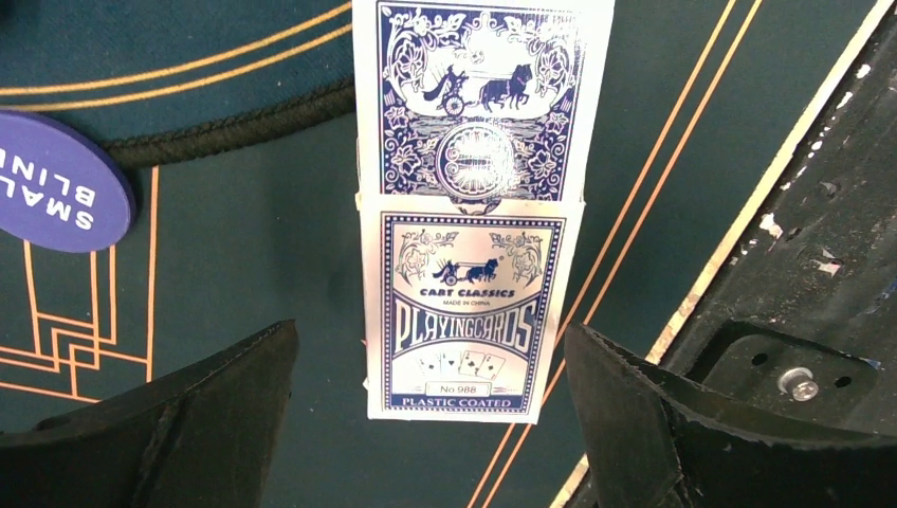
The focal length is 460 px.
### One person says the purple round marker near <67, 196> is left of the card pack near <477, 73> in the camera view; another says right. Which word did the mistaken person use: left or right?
right

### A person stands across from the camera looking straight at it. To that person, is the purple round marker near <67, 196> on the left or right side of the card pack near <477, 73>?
right

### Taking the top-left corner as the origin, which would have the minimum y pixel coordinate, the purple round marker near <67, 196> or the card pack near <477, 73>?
the card pack

